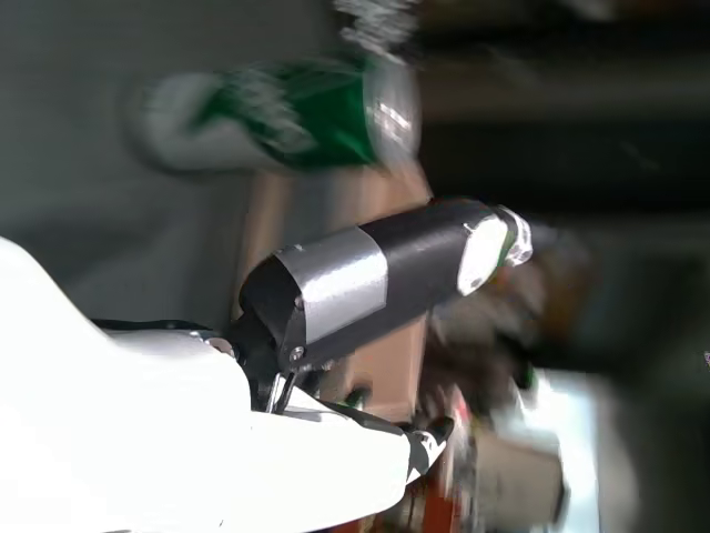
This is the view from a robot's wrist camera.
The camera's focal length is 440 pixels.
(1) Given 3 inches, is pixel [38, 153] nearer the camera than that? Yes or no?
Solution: no
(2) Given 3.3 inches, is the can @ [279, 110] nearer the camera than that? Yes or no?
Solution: no
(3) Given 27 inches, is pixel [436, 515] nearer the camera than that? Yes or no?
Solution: no
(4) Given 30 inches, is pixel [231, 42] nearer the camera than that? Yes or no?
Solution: yes
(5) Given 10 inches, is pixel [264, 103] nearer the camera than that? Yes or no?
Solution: yes
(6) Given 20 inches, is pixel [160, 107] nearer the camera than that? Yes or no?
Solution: yes
